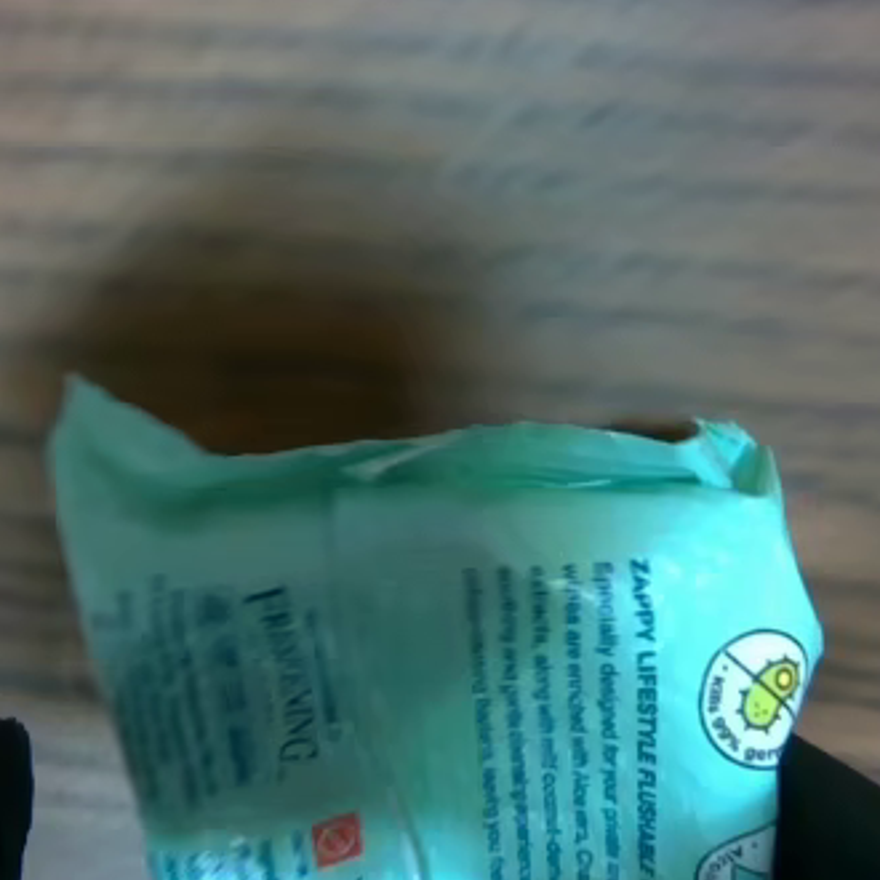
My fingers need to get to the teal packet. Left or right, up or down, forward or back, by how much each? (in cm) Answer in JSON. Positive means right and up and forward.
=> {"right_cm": 0.7, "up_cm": 2.3, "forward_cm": -0.8}
